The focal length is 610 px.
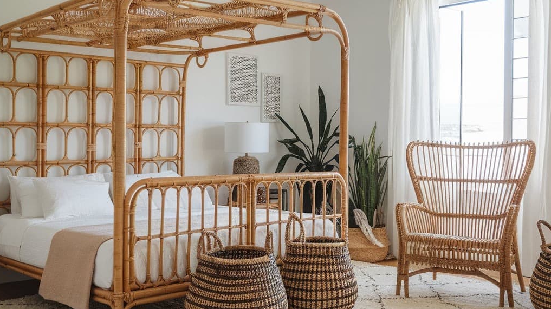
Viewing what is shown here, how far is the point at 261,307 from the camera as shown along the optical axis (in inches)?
117

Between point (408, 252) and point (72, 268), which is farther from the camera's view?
point (408, 252)

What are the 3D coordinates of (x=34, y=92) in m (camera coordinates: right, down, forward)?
(-1.78, -0.46, 4.53)

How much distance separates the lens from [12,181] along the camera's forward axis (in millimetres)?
4234

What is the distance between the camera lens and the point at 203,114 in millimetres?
5558

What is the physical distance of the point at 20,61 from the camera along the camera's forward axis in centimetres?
445

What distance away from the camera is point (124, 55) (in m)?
2.98

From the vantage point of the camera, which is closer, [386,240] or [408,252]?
[408,252]

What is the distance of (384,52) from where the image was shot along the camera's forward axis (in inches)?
223

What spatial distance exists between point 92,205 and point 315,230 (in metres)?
1.53

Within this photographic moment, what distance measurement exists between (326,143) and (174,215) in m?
2.17

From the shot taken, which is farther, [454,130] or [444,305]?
[454,130]

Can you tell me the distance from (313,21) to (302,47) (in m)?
0.29

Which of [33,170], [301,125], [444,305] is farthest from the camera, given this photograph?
[301,125]

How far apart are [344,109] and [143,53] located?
1972 millimetres

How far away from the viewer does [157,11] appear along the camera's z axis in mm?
3587

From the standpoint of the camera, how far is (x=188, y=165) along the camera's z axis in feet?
18.0

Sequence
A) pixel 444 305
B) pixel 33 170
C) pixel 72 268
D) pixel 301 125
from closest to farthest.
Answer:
pixel 72 268, pixel 444 305, pixel 33 170, pixel 301 125

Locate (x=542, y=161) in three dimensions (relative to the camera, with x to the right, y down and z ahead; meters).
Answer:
(1.94, 0.05, 4.43)

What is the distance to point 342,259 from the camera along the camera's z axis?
3.46 meters

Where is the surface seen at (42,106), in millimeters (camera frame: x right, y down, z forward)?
(-1708, -349, 4511)

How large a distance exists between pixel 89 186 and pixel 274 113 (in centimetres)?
232

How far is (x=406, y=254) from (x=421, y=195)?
606mm
